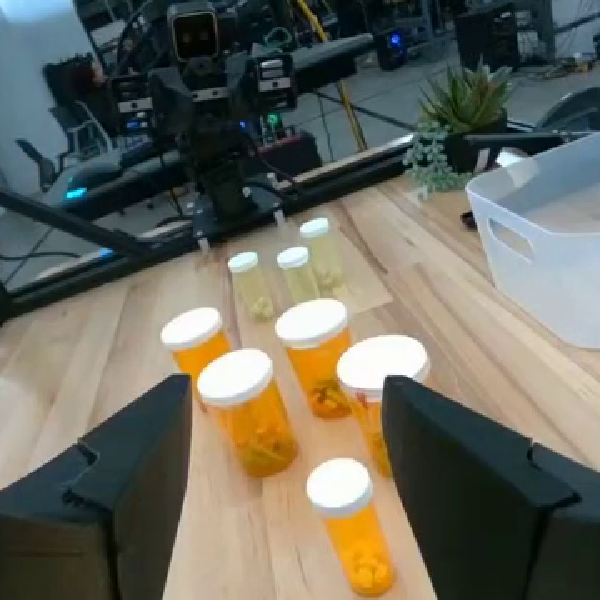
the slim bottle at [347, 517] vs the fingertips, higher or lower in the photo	lower
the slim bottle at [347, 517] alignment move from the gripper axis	right 31 mm, down 102 mm
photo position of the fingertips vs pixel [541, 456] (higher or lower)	higher
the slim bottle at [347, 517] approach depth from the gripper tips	78 mm
